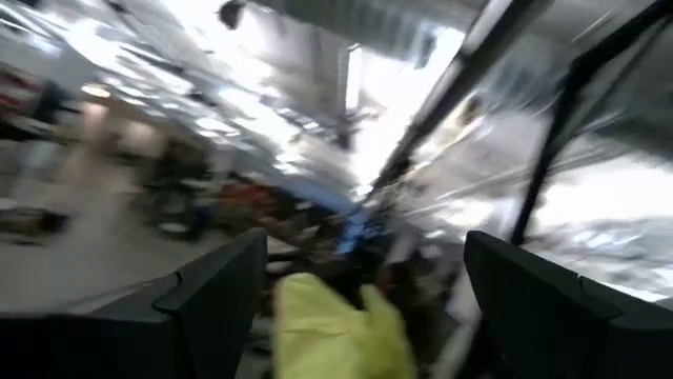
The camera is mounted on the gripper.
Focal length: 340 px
### Work out how far the spot at pixel (573, 362) is from the camera's viewpoint. Use meters.
0.07 metres.

### Work out how far the spot at pixel (230, 160) is from the camera's viewpoint. Use meters.
5.07 metres.

### Work out how far the spot at pixel (151, 124) is from the camera's viewpoint. Use meters.
4.77 metres.

